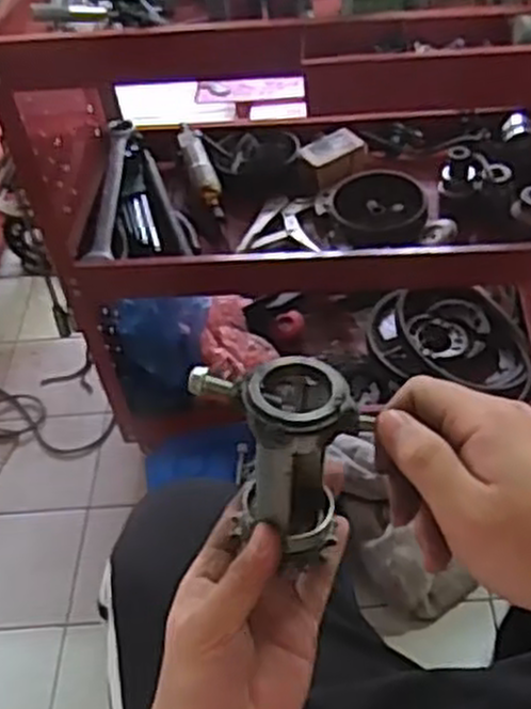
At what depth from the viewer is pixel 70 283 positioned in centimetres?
117.1

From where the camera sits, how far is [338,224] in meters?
1.196

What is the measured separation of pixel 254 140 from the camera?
1.357 meters

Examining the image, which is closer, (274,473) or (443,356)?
(274,473)

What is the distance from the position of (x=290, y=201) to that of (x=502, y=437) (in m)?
0.966

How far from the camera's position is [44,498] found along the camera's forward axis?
1424mm

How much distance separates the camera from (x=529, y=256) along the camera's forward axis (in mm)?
1453

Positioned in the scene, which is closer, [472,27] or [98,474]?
[472,27]

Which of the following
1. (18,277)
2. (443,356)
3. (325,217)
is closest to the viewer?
(325,217)

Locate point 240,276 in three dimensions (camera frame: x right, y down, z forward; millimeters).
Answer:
(-41, -132, 1451)

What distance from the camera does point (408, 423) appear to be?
38.1 centimetres

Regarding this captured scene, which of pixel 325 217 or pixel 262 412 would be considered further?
pixel 325 217

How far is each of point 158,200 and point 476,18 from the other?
1.914 feet

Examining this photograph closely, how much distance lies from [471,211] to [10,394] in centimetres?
91.3

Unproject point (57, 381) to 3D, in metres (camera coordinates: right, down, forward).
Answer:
(-0.389, 0.052, 1.616)

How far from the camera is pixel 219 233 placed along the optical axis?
1269mm

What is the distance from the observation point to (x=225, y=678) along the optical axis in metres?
0.424

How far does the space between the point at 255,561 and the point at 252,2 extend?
705 mm

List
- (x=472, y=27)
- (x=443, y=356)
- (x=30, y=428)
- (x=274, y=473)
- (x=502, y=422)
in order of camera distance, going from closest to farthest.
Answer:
(x=502, y=422), (x=274, y=473), (x=472, y=27), (x=443, y=356), (x=30, y=428)

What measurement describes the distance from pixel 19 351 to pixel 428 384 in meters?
1.436

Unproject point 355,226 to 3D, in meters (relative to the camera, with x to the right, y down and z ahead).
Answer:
(0.126, -0.177, 1.183)

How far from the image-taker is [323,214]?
4.029 feet

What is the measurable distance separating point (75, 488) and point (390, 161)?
2.418ft
